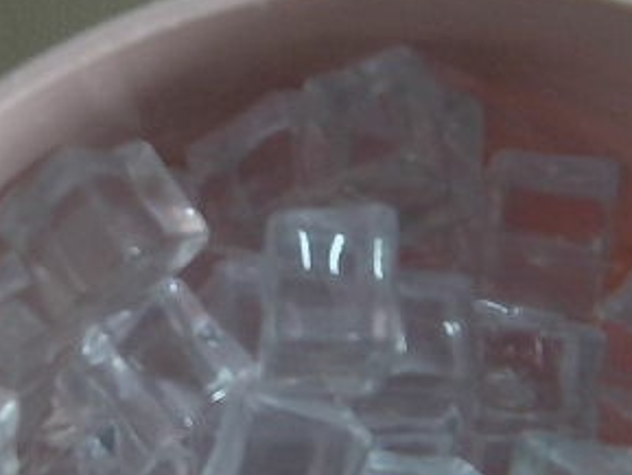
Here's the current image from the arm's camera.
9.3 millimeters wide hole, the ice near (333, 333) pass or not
no

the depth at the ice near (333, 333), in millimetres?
165 millimeters

